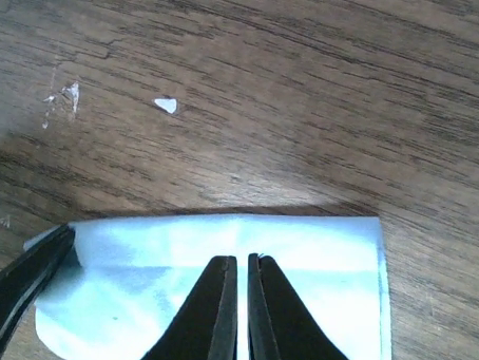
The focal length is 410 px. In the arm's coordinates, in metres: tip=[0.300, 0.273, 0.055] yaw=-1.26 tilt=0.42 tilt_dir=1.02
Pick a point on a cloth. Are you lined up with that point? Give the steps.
Cloth: pixel (113, 299)
Where the gripper would land: (274, 224)
Gap right in the image ≈ -0.058 m
Gap up in the image ≈ -0.032 m
Image right, in the arm's axes = (cos(yaw), sin(yaw)) = (cos(-1.26), sin(-1.26)) = (0.306, -0.952)
Image up, in the arm's axes = (-sin(yaw), cos(yaw)) = (0.952, 0.306)
Move = gap right × image right + gap up × image up = -0.058 × (0.306, -0.952) + (-0.032) × (0.952, 0.306) = (-0.048, 0.045) m
Target = tip + move = (0.300, 0.273) + (-0.048, 0.045) = (0.252, 0.318) m
Distance to move = √((-0.048)² + 0.045²) = 0.066 m
Lined up (within 0.02 m)? 0.066 ≥ 0.02, so no
